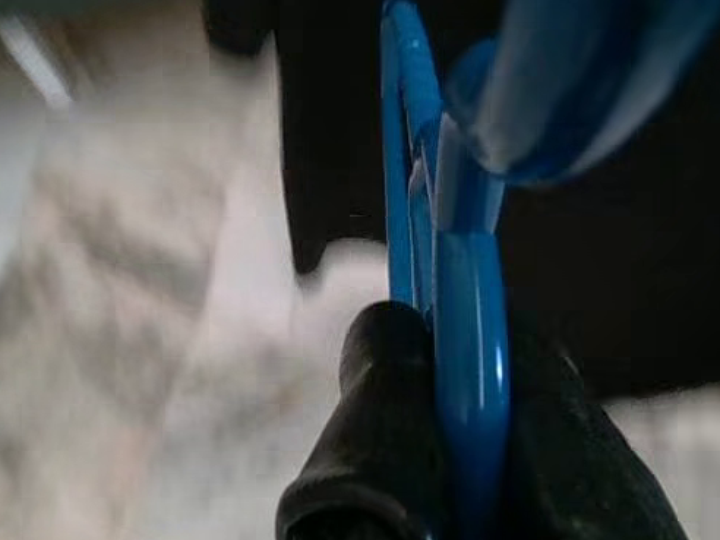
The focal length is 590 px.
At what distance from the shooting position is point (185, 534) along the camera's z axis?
2.200 feet

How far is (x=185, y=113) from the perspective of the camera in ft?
3.065

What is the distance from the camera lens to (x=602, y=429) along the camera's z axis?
2.40 inches

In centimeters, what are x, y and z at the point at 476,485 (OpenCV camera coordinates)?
(1.2, 2.3, 6.2)

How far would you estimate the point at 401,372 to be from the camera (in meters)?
0.069

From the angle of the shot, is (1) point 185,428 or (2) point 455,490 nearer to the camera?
(2) point 455,490

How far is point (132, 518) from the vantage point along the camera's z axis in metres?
0.685

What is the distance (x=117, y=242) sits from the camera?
0.851 metres

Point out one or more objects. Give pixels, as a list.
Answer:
- blue hanger [445, 249]

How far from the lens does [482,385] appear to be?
0.063 m

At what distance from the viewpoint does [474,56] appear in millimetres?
68

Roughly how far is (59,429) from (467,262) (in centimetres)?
81.4

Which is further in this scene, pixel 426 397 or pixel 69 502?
pixel 69 502

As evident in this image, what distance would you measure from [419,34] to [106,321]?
76.9cm

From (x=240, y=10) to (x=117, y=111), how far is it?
2.458 ft

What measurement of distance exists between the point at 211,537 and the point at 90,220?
0.490 meters

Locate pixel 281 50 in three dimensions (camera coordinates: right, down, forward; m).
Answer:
(-0.040, -0.112, 0.304)

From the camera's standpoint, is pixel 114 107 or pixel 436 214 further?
pixel 114 107
